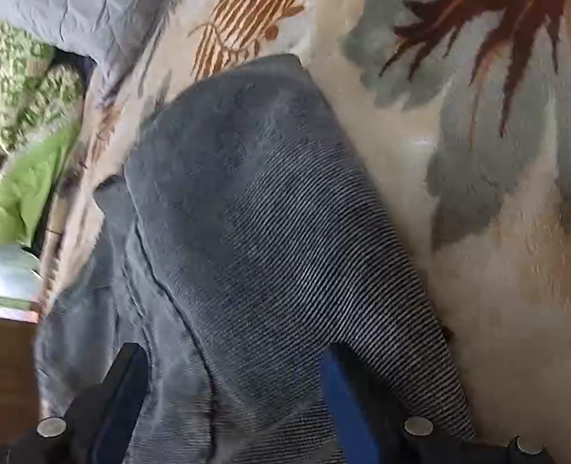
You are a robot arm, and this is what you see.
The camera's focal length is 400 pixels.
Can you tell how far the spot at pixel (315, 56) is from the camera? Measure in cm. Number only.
14.5
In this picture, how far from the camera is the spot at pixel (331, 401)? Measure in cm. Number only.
9.6
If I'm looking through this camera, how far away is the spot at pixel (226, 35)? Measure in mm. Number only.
264
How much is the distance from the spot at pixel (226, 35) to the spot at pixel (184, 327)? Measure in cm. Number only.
21.2
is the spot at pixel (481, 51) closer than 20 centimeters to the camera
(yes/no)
yes
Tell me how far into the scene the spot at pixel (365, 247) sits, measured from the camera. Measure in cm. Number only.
10.6
